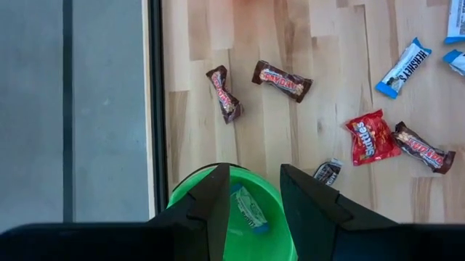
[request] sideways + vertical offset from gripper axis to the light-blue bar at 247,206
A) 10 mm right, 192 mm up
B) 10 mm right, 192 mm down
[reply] B) 10 mm right, 192 mm down
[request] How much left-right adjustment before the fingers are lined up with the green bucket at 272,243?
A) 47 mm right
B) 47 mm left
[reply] A) 47 mm right
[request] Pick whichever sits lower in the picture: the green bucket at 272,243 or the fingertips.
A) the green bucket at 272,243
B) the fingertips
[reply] A) the green bucket at 272,243
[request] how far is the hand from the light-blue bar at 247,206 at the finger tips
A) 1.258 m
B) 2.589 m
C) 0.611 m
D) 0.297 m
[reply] D) 0.297 m
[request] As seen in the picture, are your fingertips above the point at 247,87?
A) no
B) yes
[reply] A) no
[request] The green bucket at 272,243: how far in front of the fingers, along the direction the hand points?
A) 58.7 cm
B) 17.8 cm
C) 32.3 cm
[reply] B) 17.8 cm
